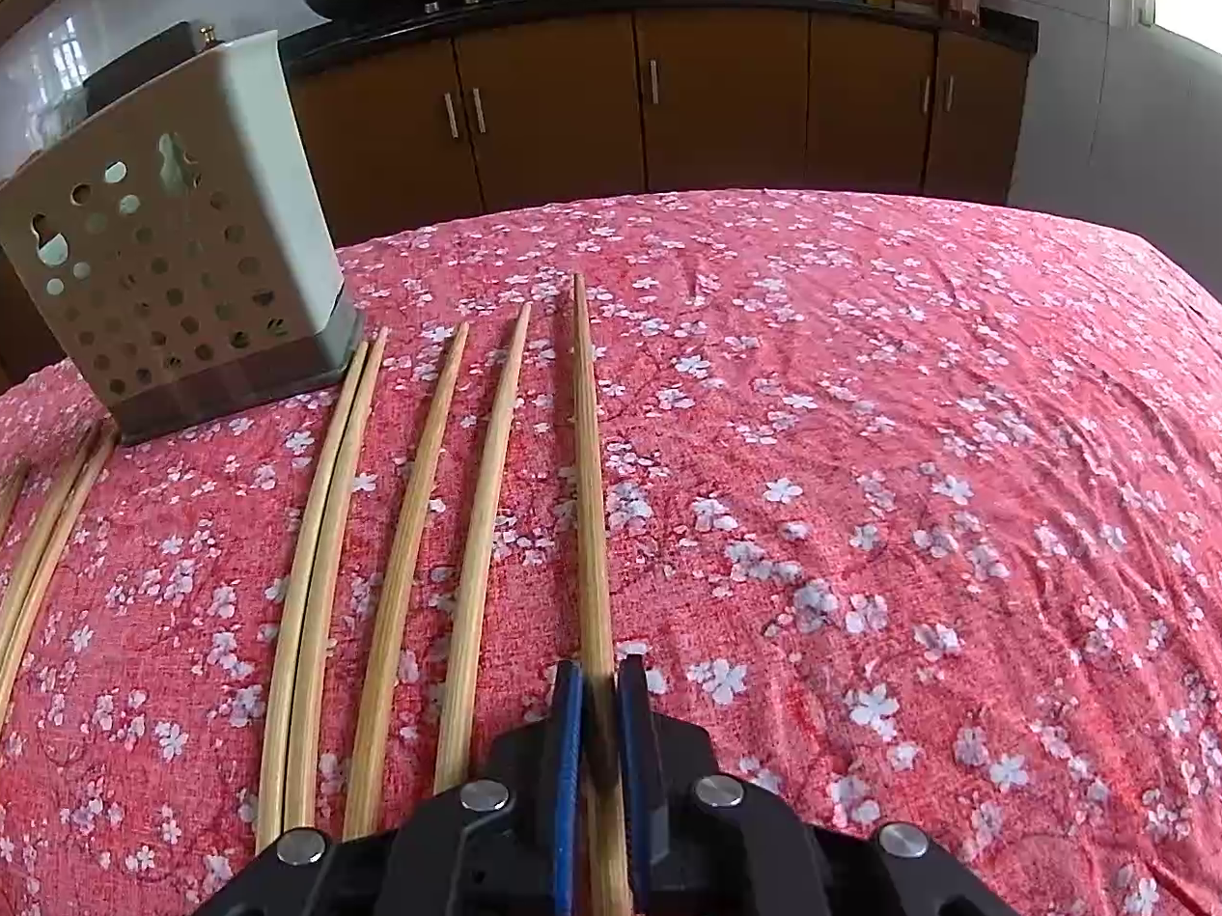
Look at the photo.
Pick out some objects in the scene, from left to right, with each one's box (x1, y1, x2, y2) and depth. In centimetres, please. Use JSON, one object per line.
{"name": "brown wooden cabinet", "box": [291, 40, 483, 245], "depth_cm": 102.0}
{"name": "brown wooden cabinet", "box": [455, 13, 645, 211], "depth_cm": 104.9}
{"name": "brown wooden cabinet", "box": [636, 8, 809, 191], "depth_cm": 106.0}
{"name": "brown wooden cabinet", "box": [805, 14, 935, 194], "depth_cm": 104.5}
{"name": "brown wooden cabinet", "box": [924, 32, 1029, 205], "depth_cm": 103.9}

